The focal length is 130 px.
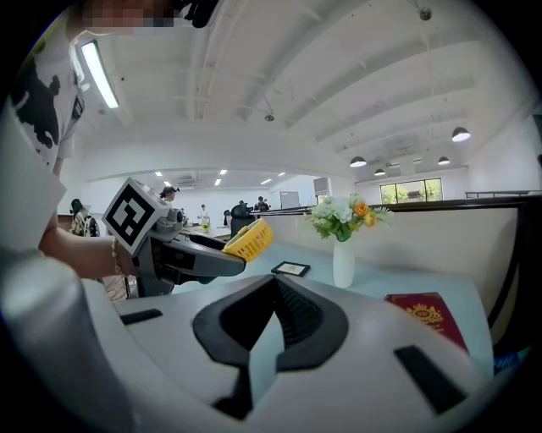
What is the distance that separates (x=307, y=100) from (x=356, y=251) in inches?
141.17

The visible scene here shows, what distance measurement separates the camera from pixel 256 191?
16.101 ft

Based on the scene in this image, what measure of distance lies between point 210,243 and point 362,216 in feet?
1.190

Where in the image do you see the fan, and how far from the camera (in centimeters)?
(247, 239), 16.5 centimeters

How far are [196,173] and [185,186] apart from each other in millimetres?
621

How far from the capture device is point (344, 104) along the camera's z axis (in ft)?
8.095

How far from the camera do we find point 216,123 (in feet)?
8.336

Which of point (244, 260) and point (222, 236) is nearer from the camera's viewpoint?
point (244, 260)

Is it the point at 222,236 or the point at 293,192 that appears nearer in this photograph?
the point at 222,236

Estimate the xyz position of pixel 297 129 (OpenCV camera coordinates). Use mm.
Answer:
(725, -2682, 3610)

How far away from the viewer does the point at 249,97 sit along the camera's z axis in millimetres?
2245

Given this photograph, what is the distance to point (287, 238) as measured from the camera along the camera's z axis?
104.9 cm

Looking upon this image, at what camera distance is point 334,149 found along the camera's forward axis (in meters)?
4.429

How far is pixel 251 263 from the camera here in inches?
27.81

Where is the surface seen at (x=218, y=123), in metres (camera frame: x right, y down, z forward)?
(-1.363, -2.199, 2.559)

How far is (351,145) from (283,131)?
2.535m

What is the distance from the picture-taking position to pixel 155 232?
118mm

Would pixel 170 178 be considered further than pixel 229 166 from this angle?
Yes
